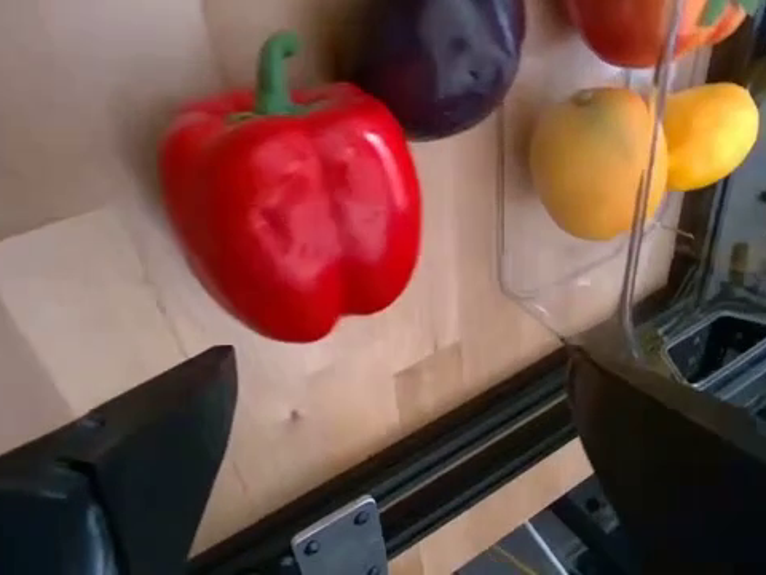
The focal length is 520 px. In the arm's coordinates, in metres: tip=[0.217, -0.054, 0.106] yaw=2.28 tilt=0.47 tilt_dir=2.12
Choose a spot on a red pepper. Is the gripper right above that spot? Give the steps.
Red pepper: pixel (292, 202)
Spot straight below the gripper: (317, 288)
Gap right in the picture ≈ -0.006 m
Gap up in the picture ≈ 0.026 m
Picture right, in the arm's axes = (cos(yaw), sin(yaw)) = (cos(2.28), sin(2.28)) = (-0.651, 0.759)
Picture up, in the arm's axes = (-sin(yaw), cos(yaw)) = (-0.759, -0.651)
Move = gap right · picture right + gap up · picture up = -0.006 · (-0.651, 0.759) + 0.026 · (-0.759, -0.651) = (-0.016, -0.021) m
Target = tip + move = (0.217, -0.054) + (-0.016, -0.021) = (0.201, -0.075) m
Distance to move = √((-0.016)² + (-0.021)²) = 0.026 m
Lined up (within 0.02 m)? 0.026 ≥ 0.02, so no
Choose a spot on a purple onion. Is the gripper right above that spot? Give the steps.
Purple onion: pixel (441, 58)
Spot straight below the gripper: (317, 288)
Gap right in the picture ≈ 0.055 m
Gap up in the picture ≈ 0.061 m
Picture right, in the arm's axes = (cos(yaw), sin(yaw)) = (cos(2.28), sin(2.28)) = (-0.651, 0.759)
Picture up, in the arm's axes = (-sin(yaw), cos(yaw)) = (-0.759, -0.651)
Move = gap right · picture right + gap up · picture up = 0.055 · (-0.651, 0.759) + 0.061 · (-0.759, -0.651) = (-0.082, 0.002) m
Target = tip + move = (0.217, -0.054) + (-0.082, 0.002) = (0.135, -0.052) m
Distance to move = √((-0.082)² + 0.002²) = 0.082 m
Lined up (within 0.02 m)? 0.082 ≥ 0.02, so no
